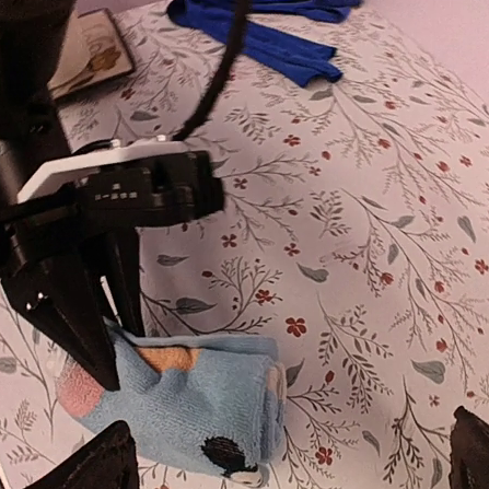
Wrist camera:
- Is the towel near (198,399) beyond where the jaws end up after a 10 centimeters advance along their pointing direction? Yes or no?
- No.
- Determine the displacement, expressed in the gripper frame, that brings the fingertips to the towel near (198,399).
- Left by 4.2 centimeters, down by 3.8 centimeters and forward by 5.0 centimeters.
